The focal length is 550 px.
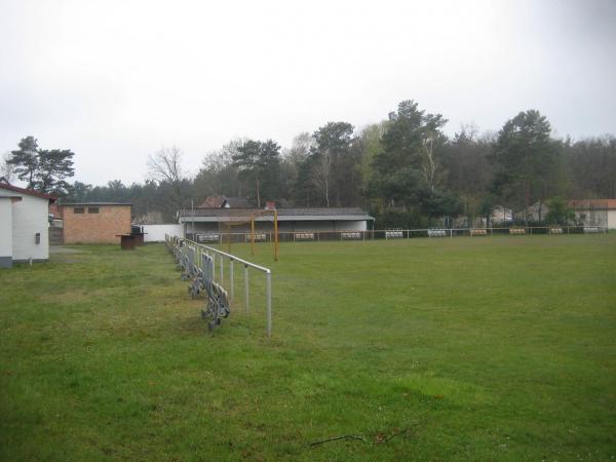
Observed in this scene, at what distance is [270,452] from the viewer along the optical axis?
395cm

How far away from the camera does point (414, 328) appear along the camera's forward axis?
8.64 m

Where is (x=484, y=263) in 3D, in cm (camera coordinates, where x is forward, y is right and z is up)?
(2080, 669, -123)

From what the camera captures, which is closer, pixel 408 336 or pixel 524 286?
pixel 408 336

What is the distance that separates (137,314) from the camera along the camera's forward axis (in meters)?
9.88

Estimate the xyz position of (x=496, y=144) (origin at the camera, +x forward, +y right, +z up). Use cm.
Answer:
(6100, 2100, 967)

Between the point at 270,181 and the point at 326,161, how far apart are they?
8.28m

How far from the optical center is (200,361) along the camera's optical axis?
6.45 meters

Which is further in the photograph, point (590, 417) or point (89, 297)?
point (89, 297)

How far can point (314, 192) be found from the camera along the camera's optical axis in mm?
73500

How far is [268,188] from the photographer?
68.9 metres

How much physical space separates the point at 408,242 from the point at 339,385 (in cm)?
3851

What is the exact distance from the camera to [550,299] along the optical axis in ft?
37.4

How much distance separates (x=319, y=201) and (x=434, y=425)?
7070cm

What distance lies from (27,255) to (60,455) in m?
21.6

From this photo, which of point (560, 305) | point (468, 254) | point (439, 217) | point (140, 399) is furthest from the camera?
point (439, 217)

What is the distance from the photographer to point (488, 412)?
4762 mm

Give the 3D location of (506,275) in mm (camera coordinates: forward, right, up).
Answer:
(16156, 5866, -1319)

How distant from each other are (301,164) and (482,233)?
2582 cm

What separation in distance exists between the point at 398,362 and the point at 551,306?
5454 millimetres

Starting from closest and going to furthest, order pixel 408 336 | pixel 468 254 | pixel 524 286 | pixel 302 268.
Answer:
1. pixel 408 336
2. pixel 524 286
3. pixel 302 268
4. pixel 468 254

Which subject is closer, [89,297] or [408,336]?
[408,336]

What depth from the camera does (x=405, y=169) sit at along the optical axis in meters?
60.2
